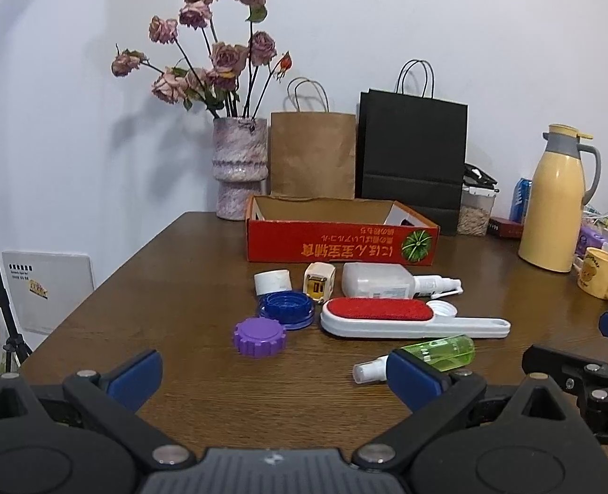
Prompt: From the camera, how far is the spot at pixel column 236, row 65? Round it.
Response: roughly 0.62 metres

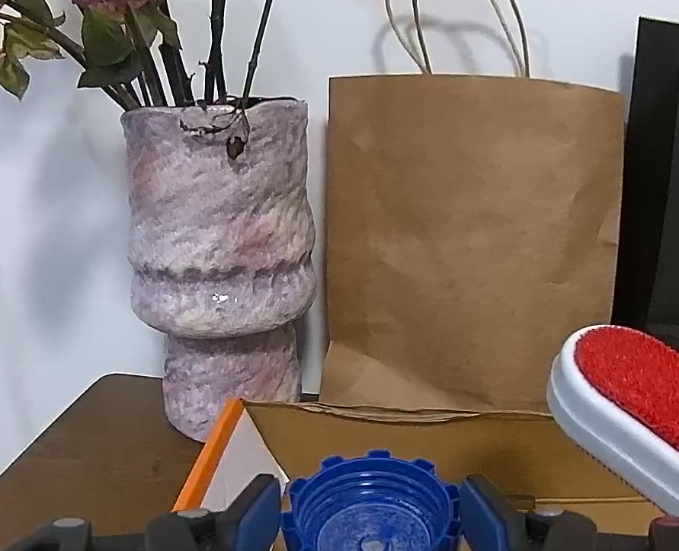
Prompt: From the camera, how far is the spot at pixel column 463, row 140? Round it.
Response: roughly 0.36 metres

